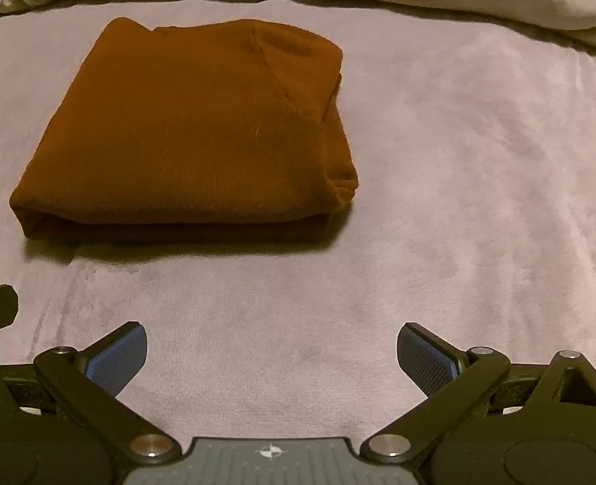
the spot at (564,454) z distance from camera (centimetres) = 5
the spot at (114,182) z distance from camera (centimetres) = 23
the spot at (391,134) z distance from camera (centimetres) = 33
